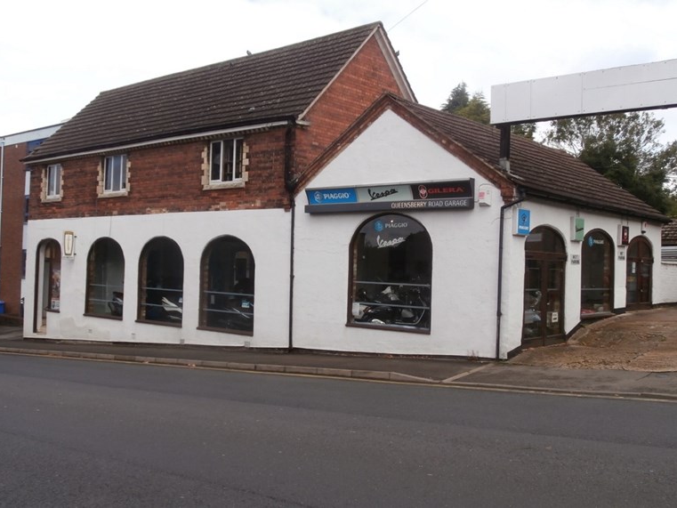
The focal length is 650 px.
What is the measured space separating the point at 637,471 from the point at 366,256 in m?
9.76

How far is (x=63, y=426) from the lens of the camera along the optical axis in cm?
767

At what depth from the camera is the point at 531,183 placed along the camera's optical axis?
13.2 m

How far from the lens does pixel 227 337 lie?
17315mm

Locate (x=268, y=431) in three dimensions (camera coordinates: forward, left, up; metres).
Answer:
(7.32, 0.80, -2.01)

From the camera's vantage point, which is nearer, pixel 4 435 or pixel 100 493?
pixel 100 493

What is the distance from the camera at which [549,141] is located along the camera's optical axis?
44146 mm

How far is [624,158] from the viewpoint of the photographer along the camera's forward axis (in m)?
37.5

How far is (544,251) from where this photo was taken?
14137 millimetres

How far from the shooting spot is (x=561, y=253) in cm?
1470

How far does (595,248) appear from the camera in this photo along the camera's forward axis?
54.7 feet

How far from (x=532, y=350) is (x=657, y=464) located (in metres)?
7.84

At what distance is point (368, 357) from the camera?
14296mm

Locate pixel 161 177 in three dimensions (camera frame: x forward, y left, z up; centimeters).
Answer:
(1903, 522, 226)

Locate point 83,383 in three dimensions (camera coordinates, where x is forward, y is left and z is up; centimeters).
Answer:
(1139, 451, -228)

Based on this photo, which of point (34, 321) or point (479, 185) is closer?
point (479, 185)

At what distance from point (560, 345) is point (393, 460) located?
9.39m

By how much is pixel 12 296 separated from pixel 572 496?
3575 cm

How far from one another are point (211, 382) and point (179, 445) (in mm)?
4753

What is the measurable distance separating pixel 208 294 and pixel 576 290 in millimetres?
9708

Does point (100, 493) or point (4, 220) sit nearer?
point (100, 493)

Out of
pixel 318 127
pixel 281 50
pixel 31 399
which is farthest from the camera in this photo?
pixel 281 50

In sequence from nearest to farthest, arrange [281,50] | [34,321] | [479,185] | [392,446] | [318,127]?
[392,446] < [479,185] < [318,127] < [281,50] < [34,321]
